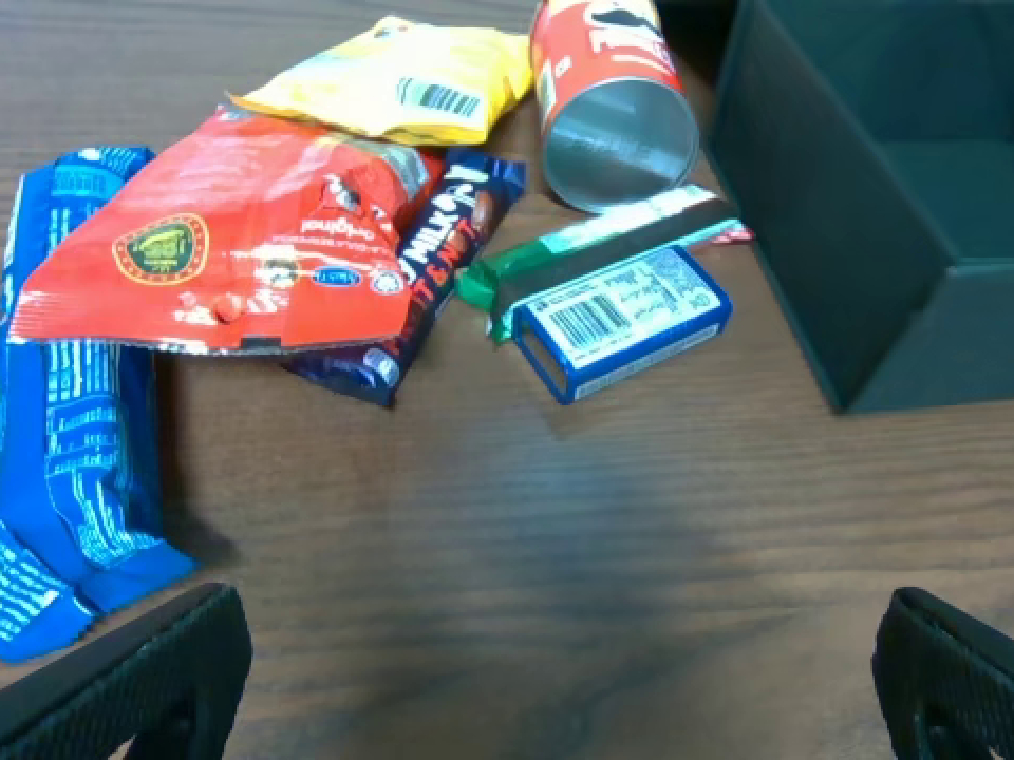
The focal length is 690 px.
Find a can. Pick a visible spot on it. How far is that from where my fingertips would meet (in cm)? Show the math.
Where the fingertips would meet: pixel (549, 623), depth ≈ 9.5 cm
Can: pixel (620, 125), depth ≈ 28.5 cm
Forward = object depth − fingertip depth = 28.5 − 9.5 = 19.0 cm
Right of the fingertips ≈ 2.7 cm
Down from the fingertips ≈ -14.0 cm
Total distance = √(forward² + right² + down²) = √(19.0² + 2.7² + (-14.0)²) = 23.8 cm
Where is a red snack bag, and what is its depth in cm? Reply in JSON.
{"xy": [235, 256], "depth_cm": 21.5}
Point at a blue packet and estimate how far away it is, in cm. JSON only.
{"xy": [74, 556], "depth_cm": 17.7}
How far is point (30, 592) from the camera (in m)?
0.18
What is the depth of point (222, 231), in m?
0.22
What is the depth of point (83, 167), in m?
0.25
